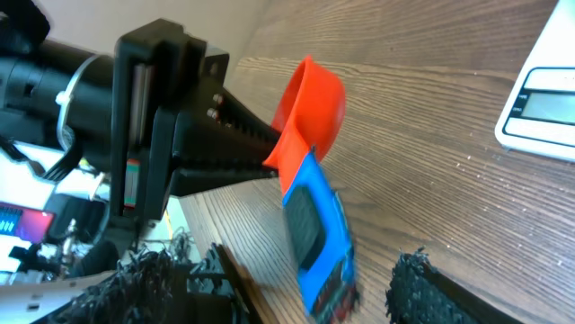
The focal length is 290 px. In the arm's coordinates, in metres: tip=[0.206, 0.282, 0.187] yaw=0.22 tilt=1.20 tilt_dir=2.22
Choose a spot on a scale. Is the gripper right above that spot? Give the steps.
Scale: pixel (535, 124)
Where the gripper would land: (486, 314)
Offset right in the picture ≈ 0.079 m
Offset up in the picture ≈ 0.119 m
Picture right, in the arm's axes = (cos(yaw), sin(yaw)) = (cos(0.22), sin(0.22)) = (0.976, 0.218)
Picture up, in the arm's axes = (-sin(yaw), cos(yaw)) = (-0.218, 0.976)
Move = offset right × picture right + offset up × picture up = 0.079 × (0.976, 0.218) + 0.119 × (-0.218, 0.976) = (0.051, 0.133) m
Target = tip + move = (0.206, 0.282) + (0.051, 0.133) = (0.257, 0.415) m
Length of the move = √(0.051² + 0.133²) = 0.142 m
Lined up (within 0.02 m)? 0.142 ≥ 0.02, so no
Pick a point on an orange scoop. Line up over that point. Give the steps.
Orange scoop: pixel (308, 118)
Where the gripper would land: (486, 314)
Offset right in the picture ≈ 0.002 m
Offset up in the picture ≈ 0.070 m
Picture right, in the arm's axes = (cos(yaw), sin(yaw)) = (cos(0.22), sin(0.22)) = (0.976, 0.218)
Picture up, in the arm's axes = (-sin(yaw), cos(yaw)) = (-0.218, 0.976)
Move = offset right × picture right + offset up × picture up = 0.002 × (0.976, 0.218) + 0.070 × (-0.218, 0.976) = (-0.013, 0.069) m
Target = tip + move = (0.206, 0.282) + (-0.013, 0.069) = (0.193, 0.351) m
Length of the move = √((-0.013)² + 0.069²) = 0.070 m
Lined up already (within 0.02 m)? 0.070 ≥ 0.02, so no
